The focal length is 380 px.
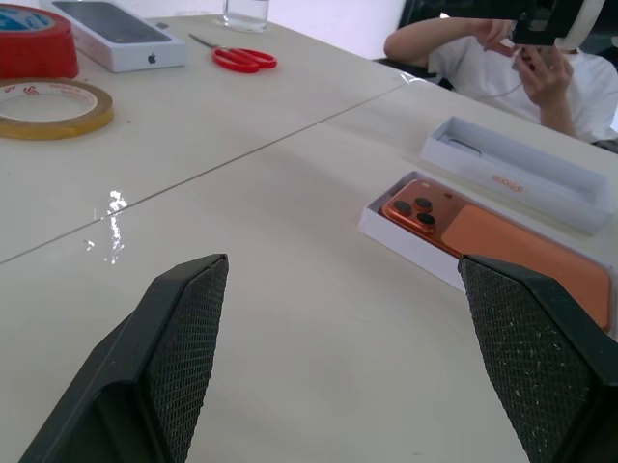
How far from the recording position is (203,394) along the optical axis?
0.08m

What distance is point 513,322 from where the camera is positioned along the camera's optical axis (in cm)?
7.7

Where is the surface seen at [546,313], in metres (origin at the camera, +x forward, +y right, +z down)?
(0.068, 0.042, 0.015)

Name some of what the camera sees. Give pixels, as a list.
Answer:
- seated person [483, 58]

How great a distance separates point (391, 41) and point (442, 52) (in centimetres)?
16.3

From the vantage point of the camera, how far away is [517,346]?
76 mm

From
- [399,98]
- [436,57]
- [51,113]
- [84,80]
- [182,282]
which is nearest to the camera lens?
[182,282]

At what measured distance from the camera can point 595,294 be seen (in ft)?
0.83

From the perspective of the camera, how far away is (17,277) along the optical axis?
0.20 meters

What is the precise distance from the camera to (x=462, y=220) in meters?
0.29

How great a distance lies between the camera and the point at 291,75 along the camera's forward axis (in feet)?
1.77

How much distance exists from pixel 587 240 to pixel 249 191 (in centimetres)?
30.6

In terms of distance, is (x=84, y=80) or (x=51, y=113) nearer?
(x=51, y=113)

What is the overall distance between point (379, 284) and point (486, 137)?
298mm

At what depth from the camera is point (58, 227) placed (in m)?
0.23

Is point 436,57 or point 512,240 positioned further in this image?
point 436,57

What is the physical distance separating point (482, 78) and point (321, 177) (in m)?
0.92

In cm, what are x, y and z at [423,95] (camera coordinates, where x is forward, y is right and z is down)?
(60.2, 17.9, -21.1)
